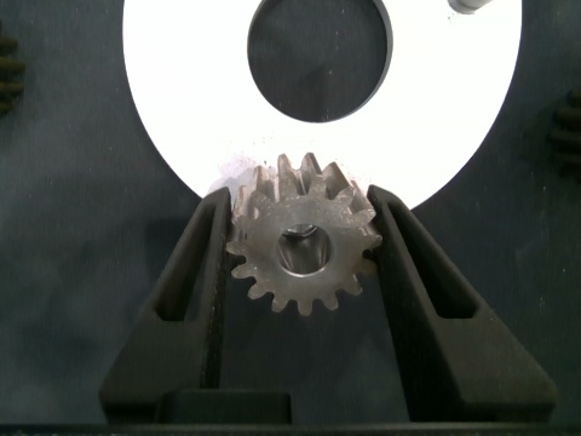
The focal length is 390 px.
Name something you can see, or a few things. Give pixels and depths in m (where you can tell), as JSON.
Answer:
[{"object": "disc", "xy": [182, 109], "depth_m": 0.139}, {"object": "gear", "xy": [300, 236], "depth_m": 0.115}, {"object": "pin", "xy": [470, 6]}]

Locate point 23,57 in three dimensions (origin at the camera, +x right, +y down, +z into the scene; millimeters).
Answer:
(-100, -60, 139)

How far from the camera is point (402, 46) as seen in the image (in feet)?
0.452

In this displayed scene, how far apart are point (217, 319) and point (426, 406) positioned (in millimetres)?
45

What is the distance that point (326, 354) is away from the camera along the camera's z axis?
0.181m

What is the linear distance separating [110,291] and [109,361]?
3.7 centimetres

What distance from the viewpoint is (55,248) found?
0.528 ft

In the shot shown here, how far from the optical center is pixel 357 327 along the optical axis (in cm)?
17.7

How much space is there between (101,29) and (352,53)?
9.2cm

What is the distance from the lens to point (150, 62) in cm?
13.4

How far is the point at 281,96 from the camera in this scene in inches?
5.76

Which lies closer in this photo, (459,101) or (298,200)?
(298,200)

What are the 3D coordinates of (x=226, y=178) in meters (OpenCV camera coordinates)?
(-0.024, -0.015, 0.147)

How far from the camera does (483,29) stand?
0.452 feet

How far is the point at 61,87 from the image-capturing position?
0.143 metres

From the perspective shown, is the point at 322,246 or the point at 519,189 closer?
the point at 322,246

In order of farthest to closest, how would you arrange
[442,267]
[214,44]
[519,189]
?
[519,189]
[214,44]
[442,267]

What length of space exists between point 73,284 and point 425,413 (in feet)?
0.494
